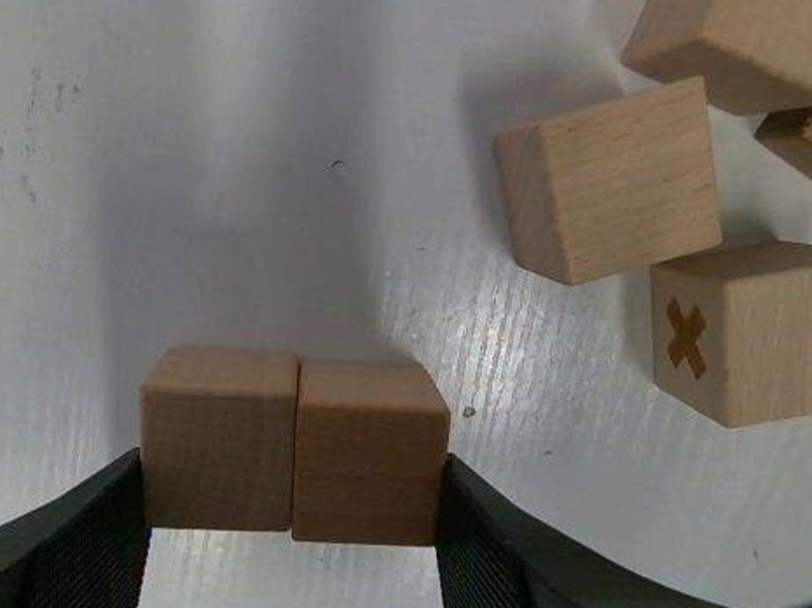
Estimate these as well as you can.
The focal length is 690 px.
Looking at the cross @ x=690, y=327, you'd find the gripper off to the left in this shot.
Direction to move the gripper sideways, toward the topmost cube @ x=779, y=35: right.
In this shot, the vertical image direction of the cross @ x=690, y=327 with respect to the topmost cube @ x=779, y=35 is down.
